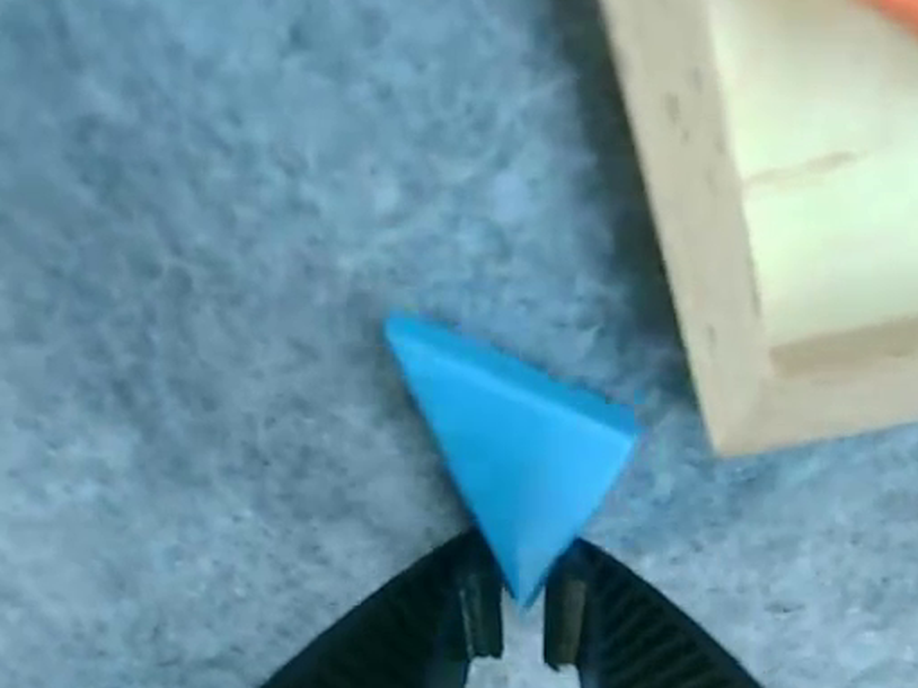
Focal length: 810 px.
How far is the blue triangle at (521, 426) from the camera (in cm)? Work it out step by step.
Physical size ≈ 2.0 cm
Edges: (447, 464), (592, 392)
Size in the image = √((592 - 447)² + (464 - 392)²) = 162 px
Depth = focal length × physical size / size in the image = 810 × 2.0 / 162 = 10.0 cm
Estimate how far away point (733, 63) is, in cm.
8.3
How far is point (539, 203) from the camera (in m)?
0.094
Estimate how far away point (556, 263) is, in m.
0.098
